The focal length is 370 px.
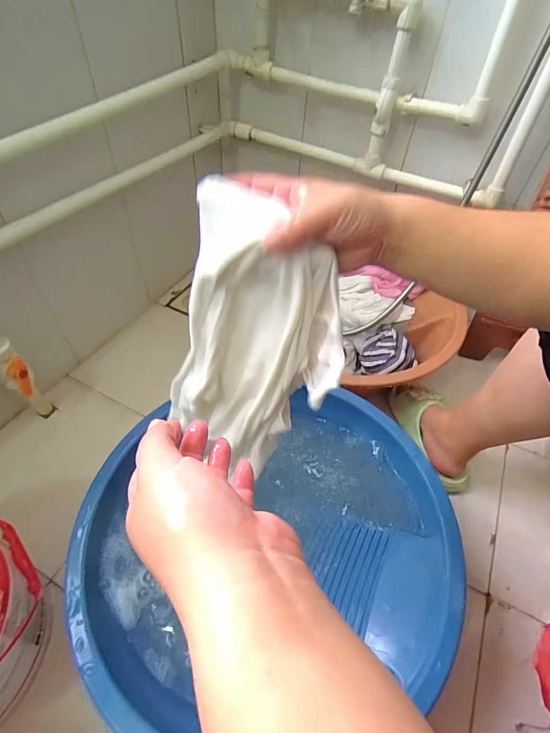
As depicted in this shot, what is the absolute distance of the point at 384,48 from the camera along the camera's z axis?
74.8cm

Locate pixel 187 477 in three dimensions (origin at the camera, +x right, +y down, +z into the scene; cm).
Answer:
(-3.7, 4.7, 15.9)

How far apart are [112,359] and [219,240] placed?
2.192ft

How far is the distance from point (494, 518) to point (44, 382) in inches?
36.77

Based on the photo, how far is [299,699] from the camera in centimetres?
11.0

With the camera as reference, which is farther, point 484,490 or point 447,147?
point 447,147

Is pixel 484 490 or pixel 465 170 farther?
pixel 465 170

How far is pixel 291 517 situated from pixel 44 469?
1.504ft

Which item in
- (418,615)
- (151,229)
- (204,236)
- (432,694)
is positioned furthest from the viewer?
(151,229)

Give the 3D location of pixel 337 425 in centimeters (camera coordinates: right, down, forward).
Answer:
(10.7, 10.1, 63.9)

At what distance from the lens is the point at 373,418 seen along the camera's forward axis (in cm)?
60.7

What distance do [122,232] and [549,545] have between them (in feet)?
3.42

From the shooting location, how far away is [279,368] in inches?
13.99

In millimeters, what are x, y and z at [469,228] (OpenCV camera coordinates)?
(157, -111, 301)

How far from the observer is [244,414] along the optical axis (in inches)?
16.06

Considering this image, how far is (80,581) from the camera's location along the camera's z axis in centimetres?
44.0

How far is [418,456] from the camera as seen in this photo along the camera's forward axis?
55.5 cm

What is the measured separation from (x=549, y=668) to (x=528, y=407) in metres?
0.33

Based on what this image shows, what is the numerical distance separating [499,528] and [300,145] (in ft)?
2.98

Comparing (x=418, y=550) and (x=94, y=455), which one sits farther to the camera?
(x=94, y=455)

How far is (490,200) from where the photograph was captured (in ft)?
2.50

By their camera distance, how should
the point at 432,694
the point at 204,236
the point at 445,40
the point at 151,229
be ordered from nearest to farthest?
the point at 204,236 < the point at 432,694 < the point at 445,40 < the point at 151,229

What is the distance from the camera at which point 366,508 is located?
54.3cm
